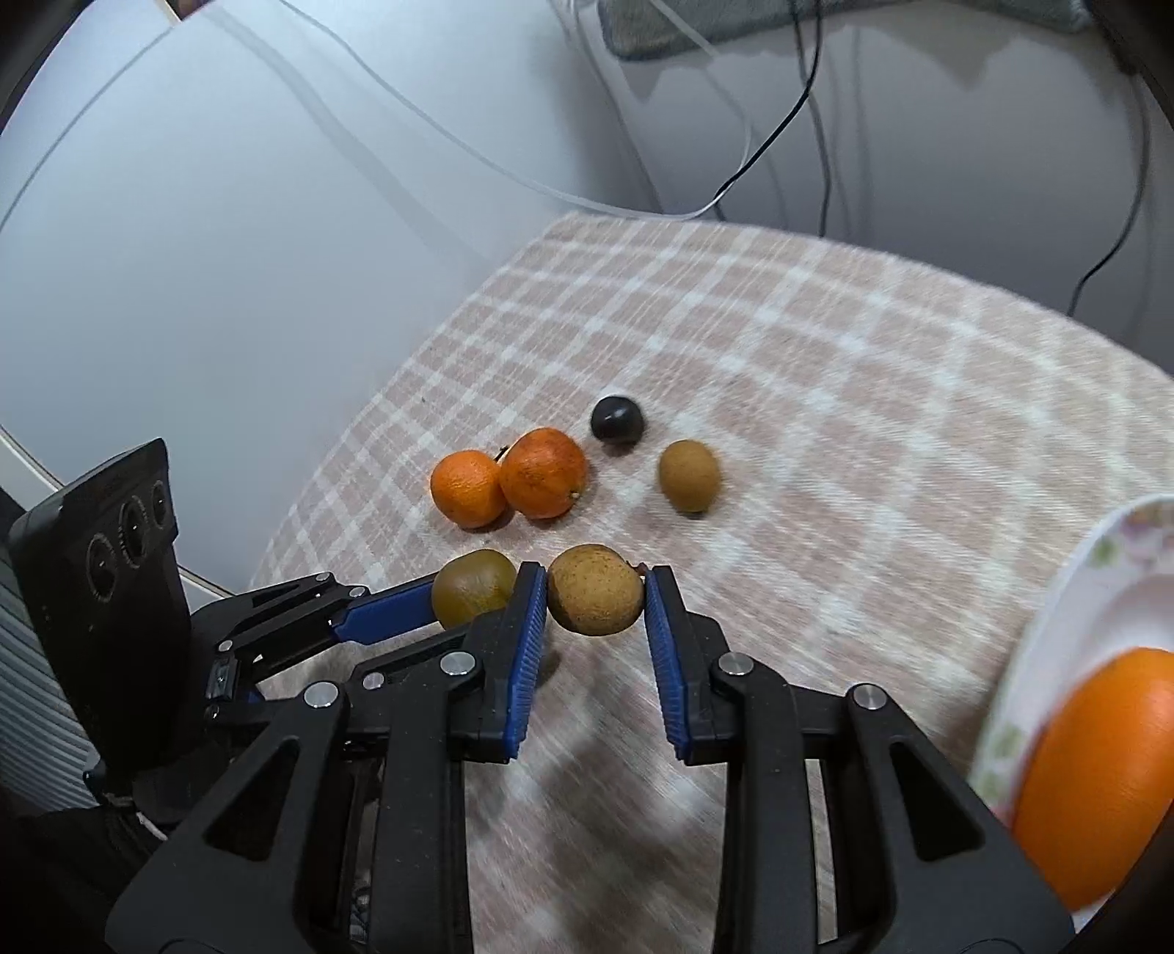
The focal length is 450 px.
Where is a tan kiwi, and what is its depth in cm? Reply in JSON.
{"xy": [595, 599], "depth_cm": 11.0}
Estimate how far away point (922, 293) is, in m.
0.175
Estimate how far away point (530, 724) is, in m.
0.148
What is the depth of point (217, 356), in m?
0.243
